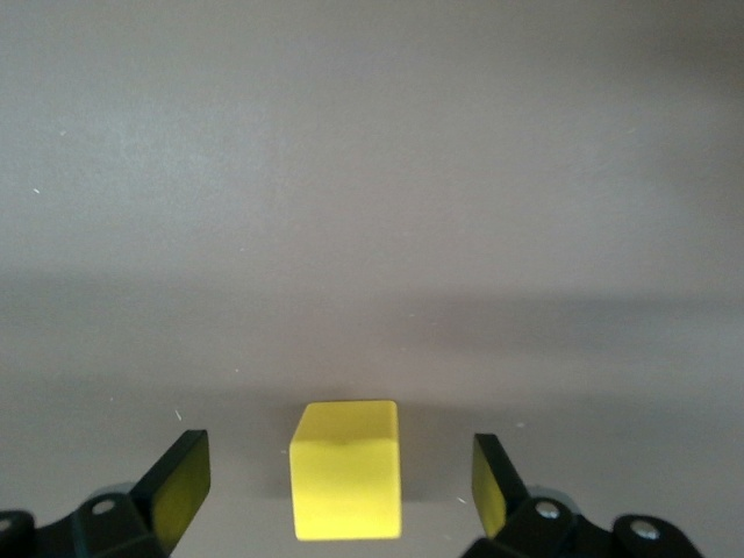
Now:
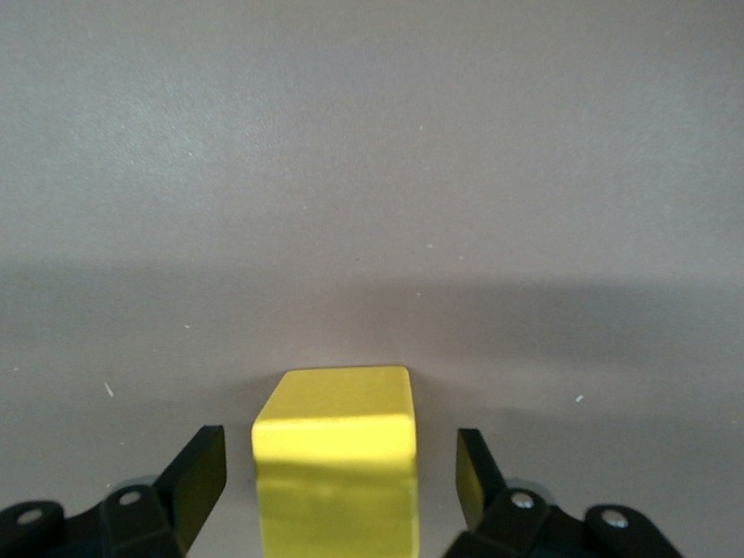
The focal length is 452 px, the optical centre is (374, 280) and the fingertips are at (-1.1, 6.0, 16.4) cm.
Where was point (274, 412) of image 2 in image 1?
[303, 435]
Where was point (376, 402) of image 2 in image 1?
[370, 428]
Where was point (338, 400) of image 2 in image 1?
[346, 426]
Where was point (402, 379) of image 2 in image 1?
[390, 410]
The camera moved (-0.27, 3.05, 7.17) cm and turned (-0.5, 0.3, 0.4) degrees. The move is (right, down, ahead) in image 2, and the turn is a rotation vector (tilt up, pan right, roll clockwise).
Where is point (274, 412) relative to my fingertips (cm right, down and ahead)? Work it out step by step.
Same point in image 1: (303, 435)
Lens distortion: small
Without the rotation = (303, 435) rotated by (0.5, -0.3, -0.4) degrees = (302, 431)
Shift in x = 302 - 274 = 28 px
Pixels from centre = 302 - 374 = -72 px
Depth = (focal length × move right - pixels from centre × move ahead) / shift = (452 × (-0.27) - (-72) × 7.17) / 28 = (-122.04 - (-516.24)) / 28 = 394.2 / 28 = 14.1 cm
Right of the camera = (x - centre x) × depth / focal length = (274 - 374) × 14.1 / 452 = -3.1 cm
Down from the camera = (y - centre y) × depth / focal length = (412 - 280) × 14.1 / 452 = 4.1 cm
From the fingertips = (right, down, depth) - fingertips = (-3.1, 4.1, 14.1) - (-1.1, 6.0, 16.4) = (-2.0, -1.9, -2.3) cm
Would closing now pinch that exact spot? no
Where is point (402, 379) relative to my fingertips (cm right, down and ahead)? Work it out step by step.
Same point in image 1: (390, 410)
Lens distortion: small
Without the rotation = (390, 410) rotated by (0.5, -0.3, -0.4) degrees = (388, 406)
Shift in y = 406 - 379 = 27 px
Pixels from centre = 406 - 280 = 126 px
Depth = (focal length × move down - pixels from centre × move ahead) / shift = (452 × 3.05 - 126 × 7.17) / 27 = (1378.6 - 903.42) / 27 = 475.18 / 27 = 17.6 cm
Right of the camera = (x - centre x) × depth / focal length = (402 - 374) × 17.6 / 452 = 1.1 cm
Down from the camera = (y - centre y) × depth / focal length = (379 - 280) × 17.6 / 452 = 3.9 cm
From the fingertips = (right, down, depth) - fingertips = (1.1, 3.9, 17.6) - (-1.1, 6.0, 16.4) = (2.2, -2.1, 1.2) cm
Would closing now pinch that exact spot? no
